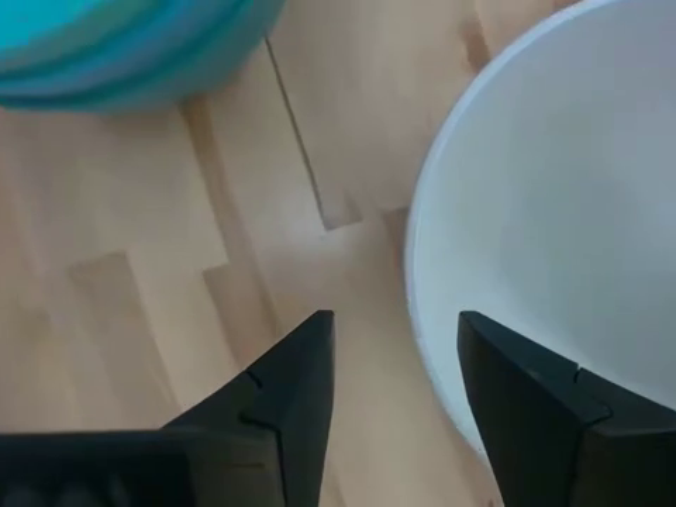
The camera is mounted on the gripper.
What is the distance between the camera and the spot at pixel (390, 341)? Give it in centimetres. 19.7 cm, roughly.
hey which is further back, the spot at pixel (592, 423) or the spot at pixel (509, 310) The spot at pixel (509, 310) is further.
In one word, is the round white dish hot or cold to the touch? Unknown; a photo can't show its temperature.
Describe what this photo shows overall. A dark two-fingered gripper reaches in from the bottom over a light wooden surface. A round white dish is partly in view on the right, close to one of the fingers. At the top left is a blurry teal and blue object with layered rims, like a stack of bowls.
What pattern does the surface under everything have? Wood grain in staggered strips
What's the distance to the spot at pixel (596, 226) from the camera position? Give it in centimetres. 17.8 cm.
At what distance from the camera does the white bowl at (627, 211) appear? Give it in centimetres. 17.5 cm from the camera.
